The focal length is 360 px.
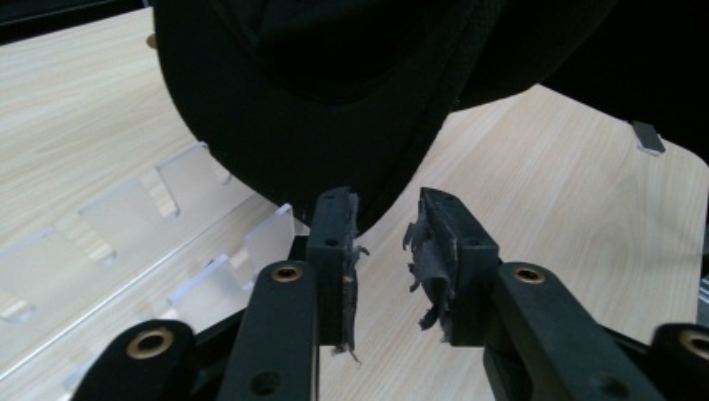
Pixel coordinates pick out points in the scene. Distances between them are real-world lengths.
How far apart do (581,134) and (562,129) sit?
0.019 metres

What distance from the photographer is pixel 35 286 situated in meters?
0.160

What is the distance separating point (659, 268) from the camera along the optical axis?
26.4 cm

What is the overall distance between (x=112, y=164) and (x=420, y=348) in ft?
0.829

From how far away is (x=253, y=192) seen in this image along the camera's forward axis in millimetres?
260

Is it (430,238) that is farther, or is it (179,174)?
(179,174)

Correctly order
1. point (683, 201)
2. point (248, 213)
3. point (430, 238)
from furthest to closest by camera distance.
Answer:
point (683, 201) > point (248, 213) > point (430, 238)

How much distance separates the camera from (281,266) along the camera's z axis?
0.241 ft

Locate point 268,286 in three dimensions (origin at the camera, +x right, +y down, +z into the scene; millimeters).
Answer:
(-16, 16, 67)

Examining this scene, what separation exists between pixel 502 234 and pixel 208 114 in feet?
0.704

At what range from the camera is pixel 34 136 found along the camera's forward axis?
27.9cm

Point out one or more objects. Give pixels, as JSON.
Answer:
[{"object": "clear acrylic rack", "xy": [126, 226]}]

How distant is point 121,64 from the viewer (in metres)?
0.355

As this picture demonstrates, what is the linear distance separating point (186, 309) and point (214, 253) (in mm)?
81

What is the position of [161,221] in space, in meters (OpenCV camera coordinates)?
(-0.107, 0.012, 0.201)

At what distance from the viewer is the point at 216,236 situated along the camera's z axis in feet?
0.772

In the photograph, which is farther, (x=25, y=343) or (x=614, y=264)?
(x=614, y=264)

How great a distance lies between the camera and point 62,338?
0.607 feet
